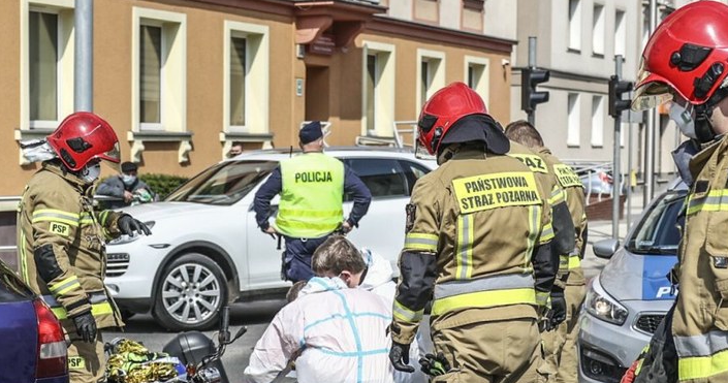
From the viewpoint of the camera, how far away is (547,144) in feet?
114

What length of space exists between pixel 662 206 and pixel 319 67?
52.2ft

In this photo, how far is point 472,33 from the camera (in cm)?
3066

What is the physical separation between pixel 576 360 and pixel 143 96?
14430 millimetres

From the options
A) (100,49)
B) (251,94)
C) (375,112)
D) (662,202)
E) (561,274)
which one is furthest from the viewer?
(375,112)

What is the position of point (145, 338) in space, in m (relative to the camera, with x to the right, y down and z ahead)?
(-1.99, 1.34, 12.00)

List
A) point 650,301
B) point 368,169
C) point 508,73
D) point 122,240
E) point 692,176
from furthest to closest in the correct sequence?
point 508,73, point 368,169, point 122,240, point 650,301, point 692,176

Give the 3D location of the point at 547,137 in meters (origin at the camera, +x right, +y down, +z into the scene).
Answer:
(4.88, -1.43, 35.74)

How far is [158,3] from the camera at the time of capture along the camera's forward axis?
2058 cm

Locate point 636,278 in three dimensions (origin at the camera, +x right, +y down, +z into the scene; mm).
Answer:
(1783, 569, 8809)

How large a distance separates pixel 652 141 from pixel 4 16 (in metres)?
9.78

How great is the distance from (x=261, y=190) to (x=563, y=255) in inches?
200

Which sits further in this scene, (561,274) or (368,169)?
(368,169)

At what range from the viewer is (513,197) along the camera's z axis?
525cm

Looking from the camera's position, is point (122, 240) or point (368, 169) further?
point (368, 169)

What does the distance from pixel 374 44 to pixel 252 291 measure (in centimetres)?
1417

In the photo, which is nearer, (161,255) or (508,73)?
(161,255)

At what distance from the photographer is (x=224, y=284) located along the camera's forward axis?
504 inches

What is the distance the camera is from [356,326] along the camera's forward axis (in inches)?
236

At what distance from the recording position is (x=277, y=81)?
77.4ft

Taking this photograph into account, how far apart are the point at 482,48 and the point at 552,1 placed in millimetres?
5228

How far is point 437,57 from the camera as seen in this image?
96.1 ft

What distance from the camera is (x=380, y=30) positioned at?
26.9 m
